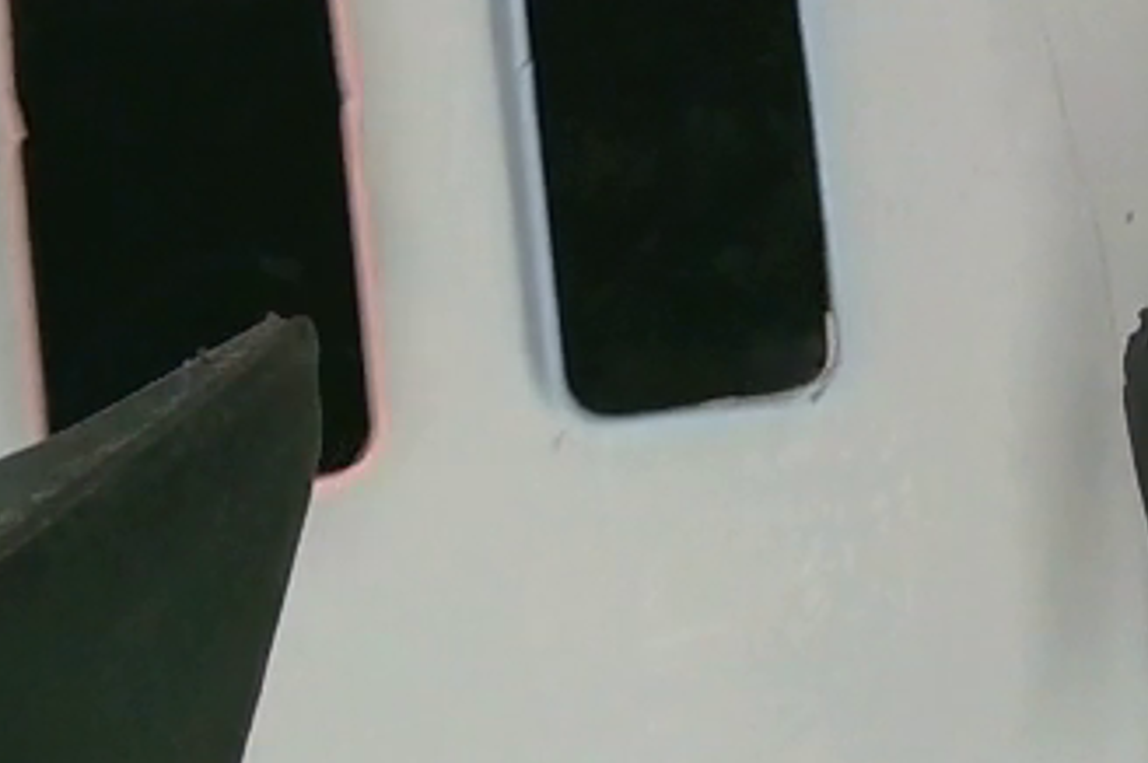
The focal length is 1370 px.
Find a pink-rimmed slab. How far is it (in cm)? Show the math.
Position in the image: (180, 145)
Endpoints: (11, 170), (354, 148)
Span in the image = √((354 − 11)² + (170 − 148)²) = 344 px
Physical span ≈ 7.2 cm
Depth = focal length × physical span / span in the image = 1370 × 7.2 / 344 = 28.7 cm
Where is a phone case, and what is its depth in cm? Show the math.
Position in the image: (530, 187)
Endpoints: (517, 123), (809, 92)
Span in the image = √((809 − 517)² + (123 − 92)²) = 294 px
Physical span ≈ 7.4 cm
Depth = focal length × physical span / span in the image = 1370 × 7.4 / 294 = 34.5 cm
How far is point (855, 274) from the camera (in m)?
0.350
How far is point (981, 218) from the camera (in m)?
0.359
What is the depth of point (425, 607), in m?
0.316
